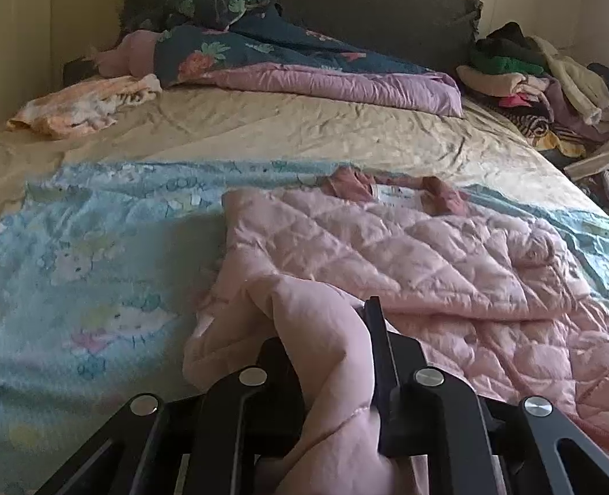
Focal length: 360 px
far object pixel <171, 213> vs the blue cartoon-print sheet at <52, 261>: pixel <171, 213>
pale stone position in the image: No pale stone visible
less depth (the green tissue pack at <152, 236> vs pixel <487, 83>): Not in view
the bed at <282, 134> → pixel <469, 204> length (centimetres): 48.1
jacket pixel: <397, 261>
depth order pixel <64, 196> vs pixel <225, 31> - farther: pixel <225, 31>
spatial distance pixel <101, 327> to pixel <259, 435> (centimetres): 33.4
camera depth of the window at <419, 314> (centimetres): No window in view
